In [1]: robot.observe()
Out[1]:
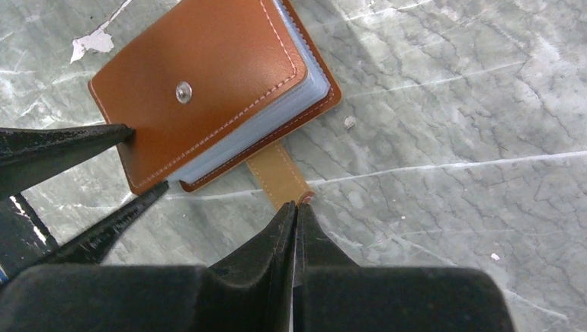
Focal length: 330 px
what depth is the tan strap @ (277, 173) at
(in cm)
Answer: 17.5 centimetres
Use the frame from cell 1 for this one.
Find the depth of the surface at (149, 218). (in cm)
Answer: 21.3 centimetres
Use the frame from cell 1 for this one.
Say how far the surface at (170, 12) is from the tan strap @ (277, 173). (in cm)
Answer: 8.8 centimetres
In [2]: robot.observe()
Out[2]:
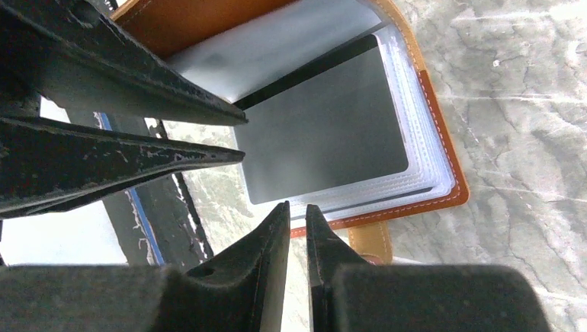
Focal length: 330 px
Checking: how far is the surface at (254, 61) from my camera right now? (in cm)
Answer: 13.7 centimetres
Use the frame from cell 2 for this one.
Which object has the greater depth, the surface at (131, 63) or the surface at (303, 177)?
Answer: the surface at (303, 177)
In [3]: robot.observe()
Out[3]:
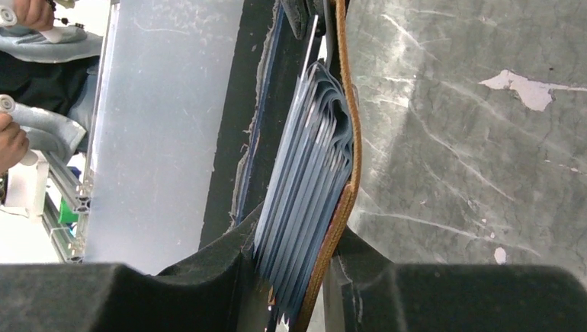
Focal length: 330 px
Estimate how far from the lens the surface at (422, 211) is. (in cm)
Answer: 18.7 centimetres
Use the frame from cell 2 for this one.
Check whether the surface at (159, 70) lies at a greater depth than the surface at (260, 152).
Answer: no
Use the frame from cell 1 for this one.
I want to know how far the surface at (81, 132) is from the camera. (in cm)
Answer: 13.1 centimetres
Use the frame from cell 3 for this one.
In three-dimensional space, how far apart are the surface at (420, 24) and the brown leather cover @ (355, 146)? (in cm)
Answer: 15.2 centimetres
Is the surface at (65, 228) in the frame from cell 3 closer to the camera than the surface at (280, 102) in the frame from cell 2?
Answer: no
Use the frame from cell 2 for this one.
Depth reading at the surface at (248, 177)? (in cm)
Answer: 16.8 centimetres
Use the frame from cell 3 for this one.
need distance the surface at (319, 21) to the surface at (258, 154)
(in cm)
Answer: 19.0 centimetres
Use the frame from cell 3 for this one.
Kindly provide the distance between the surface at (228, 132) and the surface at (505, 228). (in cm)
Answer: 24.0 centimetres
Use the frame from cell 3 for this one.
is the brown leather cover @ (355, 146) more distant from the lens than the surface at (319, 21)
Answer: no
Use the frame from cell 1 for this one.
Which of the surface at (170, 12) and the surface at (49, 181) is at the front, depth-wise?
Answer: the surface at (170, 12)
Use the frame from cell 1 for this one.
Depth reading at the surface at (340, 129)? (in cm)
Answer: 16.4 centimetres
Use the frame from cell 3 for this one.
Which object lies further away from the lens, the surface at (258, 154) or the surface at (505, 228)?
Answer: the surface at (258, 154)
